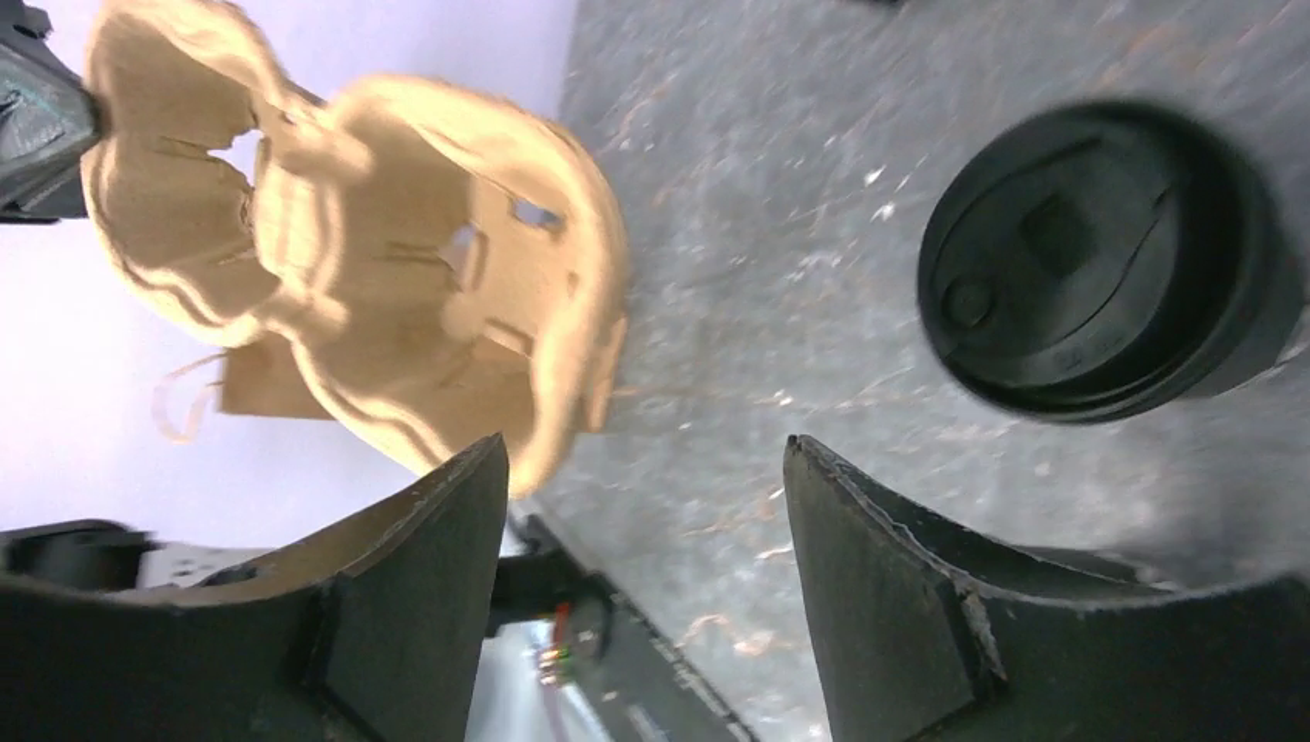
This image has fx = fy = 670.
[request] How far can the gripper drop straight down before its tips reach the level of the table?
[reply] ~22.1 centimetres
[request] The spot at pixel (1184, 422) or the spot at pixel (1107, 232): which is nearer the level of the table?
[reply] the spot at pixel (1184, 422)
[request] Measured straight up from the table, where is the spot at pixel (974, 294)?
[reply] ~12.1 centimetres
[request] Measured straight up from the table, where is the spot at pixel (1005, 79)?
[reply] ~0.0 centimetres
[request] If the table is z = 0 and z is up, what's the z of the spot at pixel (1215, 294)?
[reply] ~11.3 centimetres
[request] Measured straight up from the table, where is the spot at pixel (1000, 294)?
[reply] ~12.1 centimetres
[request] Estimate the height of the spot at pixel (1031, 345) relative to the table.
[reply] ~12.1 centimetres
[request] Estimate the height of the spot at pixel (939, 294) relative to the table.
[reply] ~12.0 centimetres
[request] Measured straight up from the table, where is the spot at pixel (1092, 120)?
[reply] ~12.2 centimetres
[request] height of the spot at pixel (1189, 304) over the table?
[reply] ~11.6 centimetres
